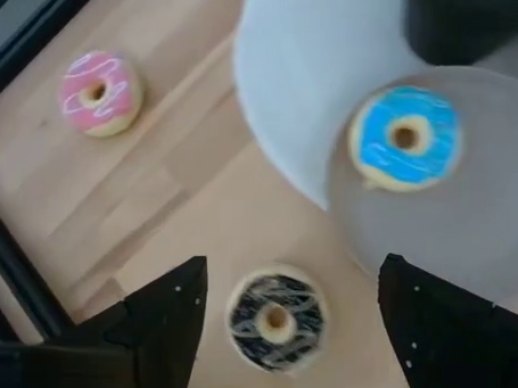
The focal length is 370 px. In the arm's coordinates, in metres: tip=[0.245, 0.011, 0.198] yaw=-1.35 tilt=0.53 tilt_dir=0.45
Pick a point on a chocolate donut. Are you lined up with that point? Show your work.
Chocolate donut: at (273, 321)
Spot straight below the gripper: (291, 271)
Error right in the picture ≈ -0.015 m
Error up in the picture ≈ -0.040 m
Picture right, in the arm's axes = (cos(yaw), sin(yaw)) = (cos(-1.35), sin(-1.35)) = (0.219, -0.976)
Picture up, in the arm's axes = (-sin(yaw), cos(yaw)) = (0.976, 0.219)
Move = error right · picture right + error up · picture up = -0.015 · (0.219, -0.976) + (-0.040) · (0.976, 0.219) = (-0.042, 0.006) m
New position = tip + move = (0.245, 0.011) + (-0.042, 0.006) = (0.203, 0.017) m
Length of the move = √((-0.042)² + 0.006²) = 0.042 m
Lined up (within 0.02 m)? 0.042 ≥ 0.02, so no
